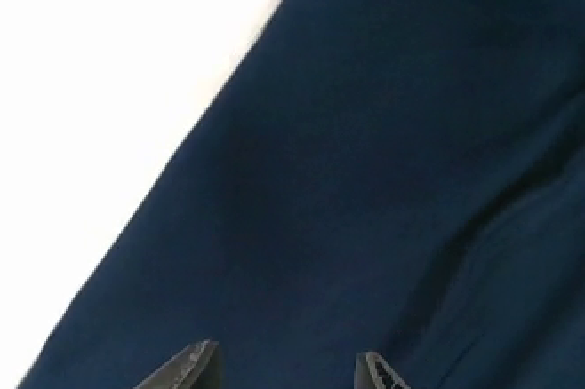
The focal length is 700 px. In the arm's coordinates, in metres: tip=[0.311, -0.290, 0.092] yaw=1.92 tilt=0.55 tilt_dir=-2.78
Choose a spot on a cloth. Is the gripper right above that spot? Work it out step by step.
Cloth: pixel (537, 148)
Where the gripper would land: (294, 263)
Error right in the image ≈ 0.072 m
Error up in the image ≈ 0.036 m
Image right, in the arm's axes = (cos(yaw), sin(yaw)) = (cos(1.92), sin(1.92)) = (-0.342, 0.940)
Image up, in the arm's axes = (-sin(yaw), cos(yaw)) = (-0.940, -0.342)
Move = error right · image right + error up · image up = 0.072 · (-0.342, 0.940) + 0.036 · (-0.940, -0.342) = (-0.058, 0.055) m
Target = tip + move = (0.311, -0.290) + (-0.058, 0.055) = (0.253, -0.235) m
Distance to move = √((-0.058)² + 0.055²) = 0.080 m
Lined up (within 0.02 m)? 0.080 ≥ 0.02, so no
